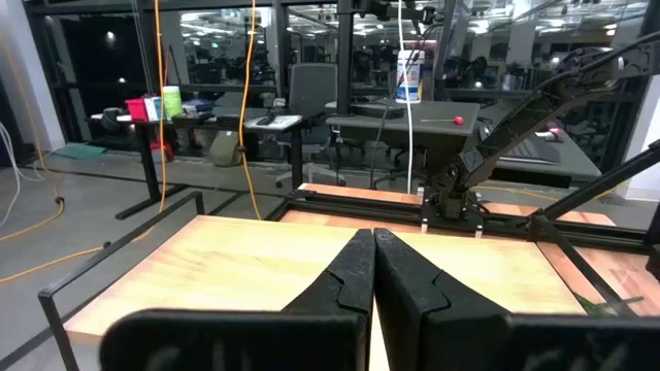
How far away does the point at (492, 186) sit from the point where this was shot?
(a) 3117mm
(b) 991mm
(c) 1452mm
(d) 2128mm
(b)
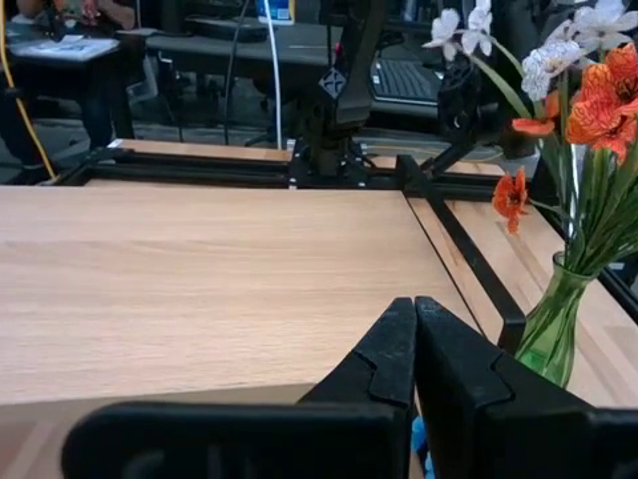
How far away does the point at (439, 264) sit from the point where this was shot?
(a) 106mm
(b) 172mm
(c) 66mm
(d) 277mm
(d)
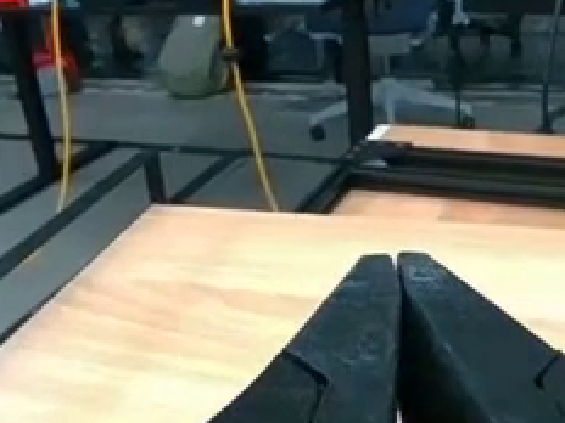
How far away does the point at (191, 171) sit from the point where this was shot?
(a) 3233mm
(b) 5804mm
(a)
